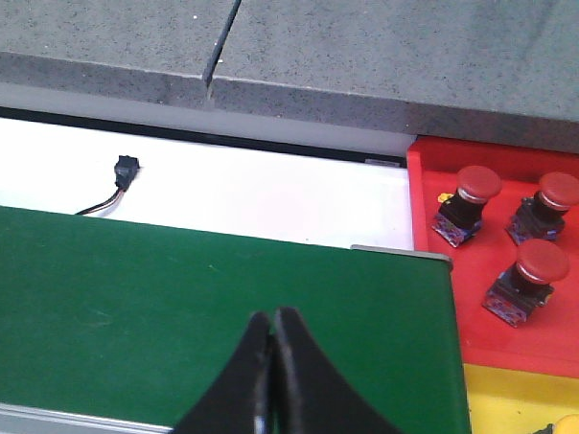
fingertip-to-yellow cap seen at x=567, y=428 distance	21.0 cm
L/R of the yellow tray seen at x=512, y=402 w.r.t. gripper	right
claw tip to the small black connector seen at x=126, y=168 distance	41.3 cm
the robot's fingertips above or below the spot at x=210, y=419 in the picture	above
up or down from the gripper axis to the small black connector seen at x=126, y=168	down
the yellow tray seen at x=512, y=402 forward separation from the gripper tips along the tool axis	19.6 cm
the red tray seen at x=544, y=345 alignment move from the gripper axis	right: 22.3 cm and down: 16.5 cm
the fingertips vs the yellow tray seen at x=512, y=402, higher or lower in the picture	higher
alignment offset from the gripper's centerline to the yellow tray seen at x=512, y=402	right: 18.2 cm and down: 18.9 cm
